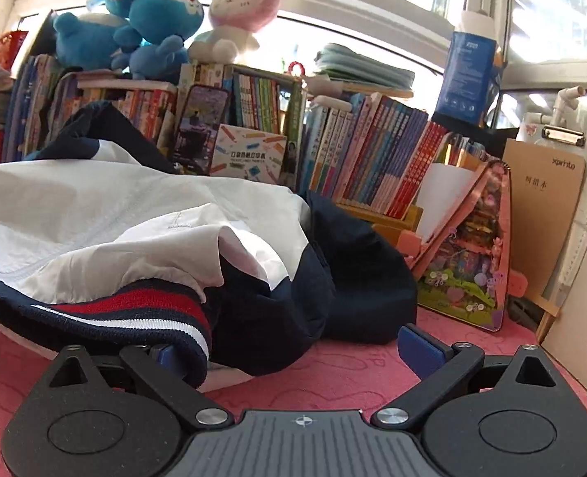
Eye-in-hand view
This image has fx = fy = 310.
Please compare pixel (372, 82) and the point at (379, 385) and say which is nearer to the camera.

the point at (379, 385)

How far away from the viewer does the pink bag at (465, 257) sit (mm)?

396 mm

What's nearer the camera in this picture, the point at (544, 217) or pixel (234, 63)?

the point at (544, 217)

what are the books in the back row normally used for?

They're for reading or studying.

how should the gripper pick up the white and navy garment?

Pinch a raised fold and lift slowly.

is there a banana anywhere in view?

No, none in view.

